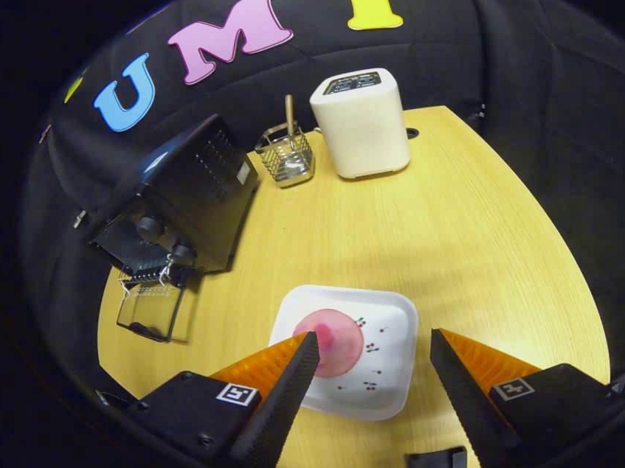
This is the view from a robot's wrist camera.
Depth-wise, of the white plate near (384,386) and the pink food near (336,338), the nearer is the white plate.
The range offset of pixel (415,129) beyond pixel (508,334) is 26 cm.
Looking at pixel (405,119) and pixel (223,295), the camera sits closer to pixel (223,295).
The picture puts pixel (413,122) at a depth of 44 cm.
